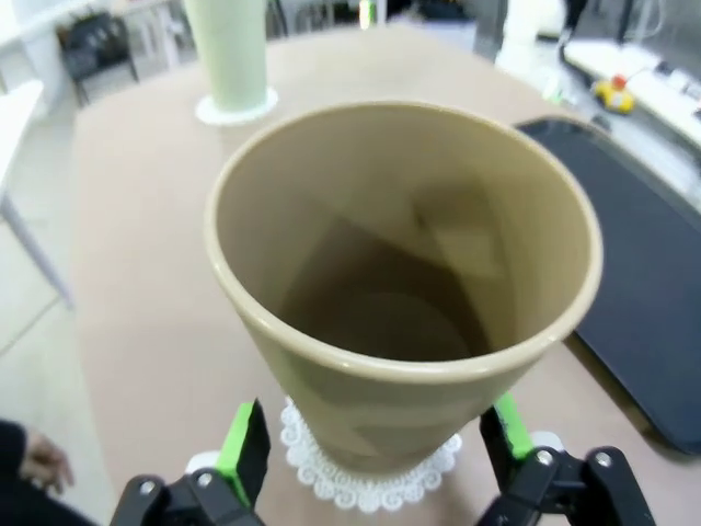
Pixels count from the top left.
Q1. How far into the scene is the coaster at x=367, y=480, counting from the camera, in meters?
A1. 0.183 meters

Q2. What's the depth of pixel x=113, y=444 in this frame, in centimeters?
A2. 18.9 centimeters

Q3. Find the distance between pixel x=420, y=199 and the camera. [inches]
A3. 5.0 inches

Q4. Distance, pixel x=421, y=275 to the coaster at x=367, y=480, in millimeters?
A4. 110 millimeters

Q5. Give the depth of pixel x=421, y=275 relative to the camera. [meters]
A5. 0.152 meters

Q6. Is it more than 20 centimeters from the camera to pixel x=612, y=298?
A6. yes

